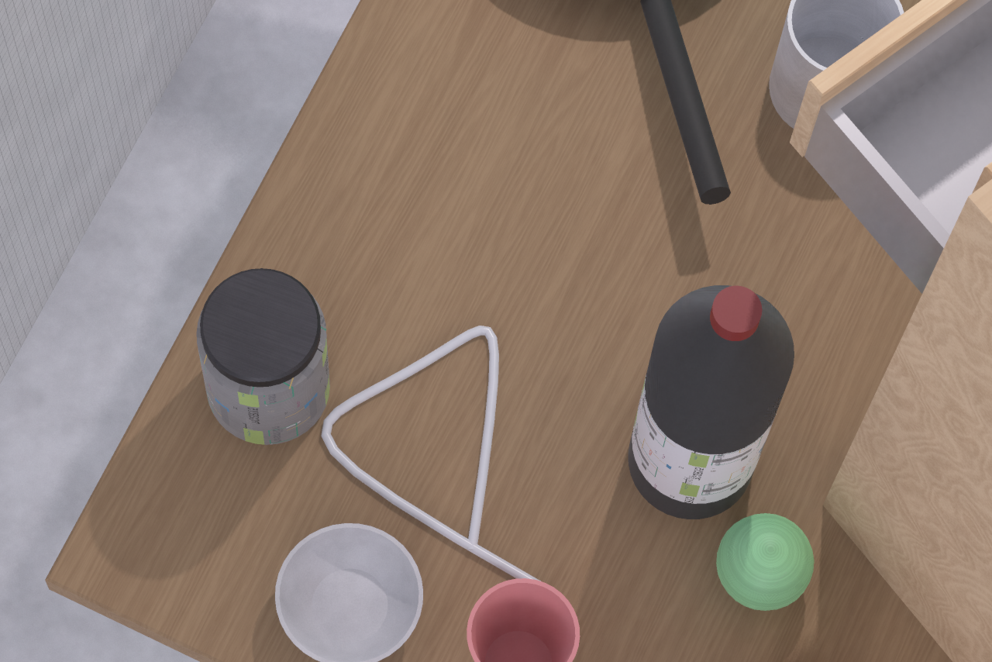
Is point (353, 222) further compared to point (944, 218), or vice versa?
point (353, 222)

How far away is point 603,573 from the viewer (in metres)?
2.121

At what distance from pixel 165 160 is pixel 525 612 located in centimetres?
108.2

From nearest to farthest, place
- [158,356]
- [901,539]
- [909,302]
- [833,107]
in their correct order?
[833,107] → [901,539] → [909,302] → [158,356]

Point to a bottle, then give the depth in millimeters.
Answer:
(709, 400), 1908 millimeters

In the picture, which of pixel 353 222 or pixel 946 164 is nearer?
pixel 946 164

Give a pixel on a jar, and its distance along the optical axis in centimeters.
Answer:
(264, 356), 202.1 centimeters

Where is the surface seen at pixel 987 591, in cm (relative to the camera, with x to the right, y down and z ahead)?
(31.1, 16.5, 195.5)

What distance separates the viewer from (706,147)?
84.73 inches

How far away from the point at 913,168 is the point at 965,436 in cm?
16.3

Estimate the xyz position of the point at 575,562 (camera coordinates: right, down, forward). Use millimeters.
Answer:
(55, 159, 2123)

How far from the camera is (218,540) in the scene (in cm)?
212.1

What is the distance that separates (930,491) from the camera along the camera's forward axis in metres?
1.930

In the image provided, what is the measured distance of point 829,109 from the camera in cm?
177.1

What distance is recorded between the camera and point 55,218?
9.457 ft

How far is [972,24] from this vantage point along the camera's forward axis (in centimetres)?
181.5

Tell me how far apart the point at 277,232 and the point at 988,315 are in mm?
676

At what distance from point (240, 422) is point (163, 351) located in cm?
88.0

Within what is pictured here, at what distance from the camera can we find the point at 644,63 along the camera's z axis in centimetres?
224.8
